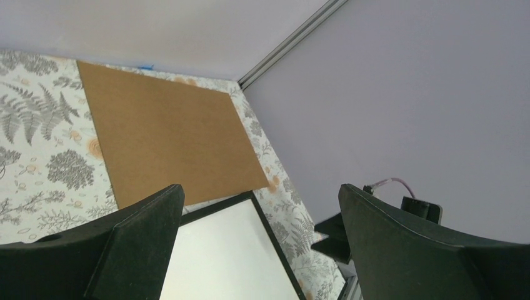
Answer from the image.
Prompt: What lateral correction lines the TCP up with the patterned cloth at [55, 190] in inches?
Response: 11.1 to the left

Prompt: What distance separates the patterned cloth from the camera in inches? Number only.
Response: 14.1

